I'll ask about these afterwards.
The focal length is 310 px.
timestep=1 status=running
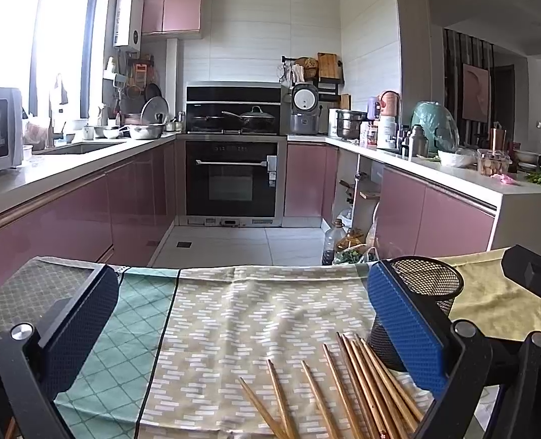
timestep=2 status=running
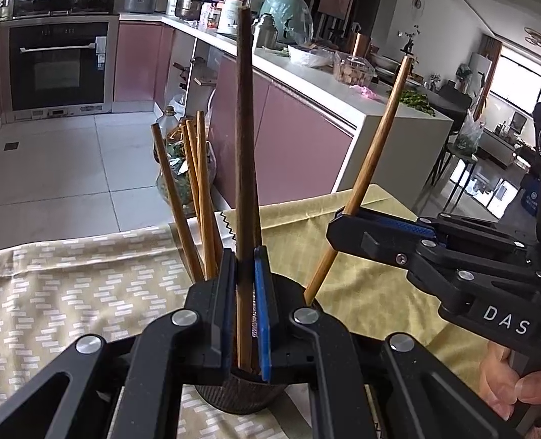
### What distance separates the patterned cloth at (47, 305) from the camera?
around 0.24 metres

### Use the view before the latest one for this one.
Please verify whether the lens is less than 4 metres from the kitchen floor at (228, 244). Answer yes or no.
yes

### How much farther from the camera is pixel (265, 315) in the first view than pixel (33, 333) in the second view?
0.17 metres

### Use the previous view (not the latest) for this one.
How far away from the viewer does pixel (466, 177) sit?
around 0.91 metres

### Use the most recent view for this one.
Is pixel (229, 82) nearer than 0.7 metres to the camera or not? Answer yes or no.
no

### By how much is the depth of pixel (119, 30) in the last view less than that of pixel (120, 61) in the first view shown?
0.47 metres

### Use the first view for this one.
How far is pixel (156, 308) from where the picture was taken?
around 0.37 metres

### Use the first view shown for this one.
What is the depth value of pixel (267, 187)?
around 2.60 metres

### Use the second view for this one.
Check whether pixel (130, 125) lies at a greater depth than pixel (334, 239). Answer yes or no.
yes

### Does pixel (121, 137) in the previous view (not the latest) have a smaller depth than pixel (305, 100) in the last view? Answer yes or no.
no

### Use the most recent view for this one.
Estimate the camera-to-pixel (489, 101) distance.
around 5.05 metres

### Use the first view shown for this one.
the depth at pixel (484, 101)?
around 3.10 metres

